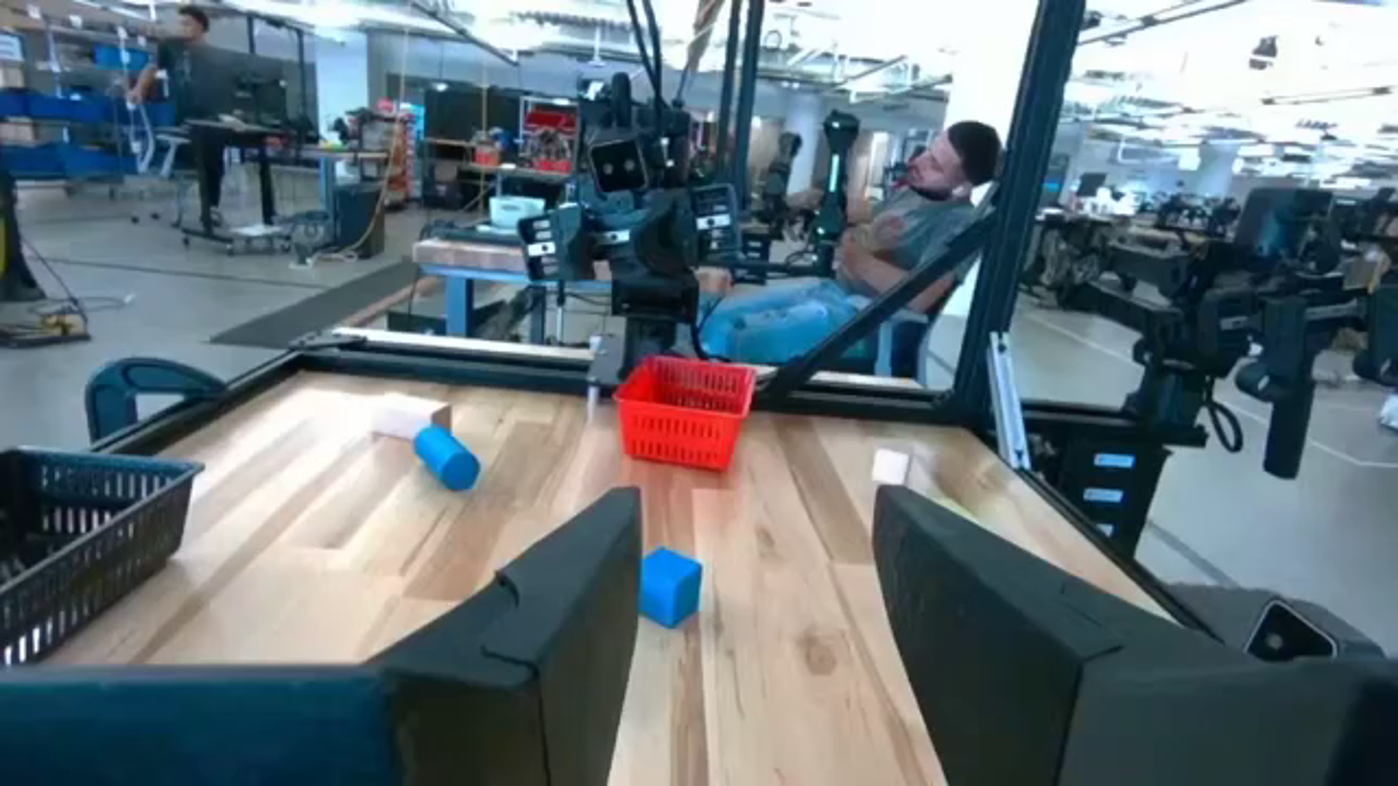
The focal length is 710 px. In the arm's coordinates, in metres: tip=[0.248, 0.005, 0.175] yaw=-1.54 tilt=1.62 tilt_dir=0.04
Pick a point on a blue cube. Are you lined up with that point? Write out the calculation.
Blue cube: pixel (671, 570)
Spot straight below the gripper: below the picture
Gap right in the picture ≈ -0.012 m
Gap up in the picture ≈ 0.256 m
Picture right, in the arm's axes = (cos(yaw), sin(yaw)) = (cos(-1.54), sin(-1.54)) = (0.031, -1.000)
Picture up, in the arm's axes = (-sin(yaw), cos(yaw)) = (1.000, 0.031)
Move = gap right × picture right + gap up × picture up = -0.012 × (0.031, -1.000) + 0.256 × (1.000, 0.031) = (0.256, 0.020) m
Goal = tip + move = (0.248, 0.005) + (0.256, 0.020) = (0.504, 0.025) m
Length of the move = √(0.256² + 0.020²) = 0.257 m
Lined up (within 0.02 m)? 0.257 ≥ 0.02, so no
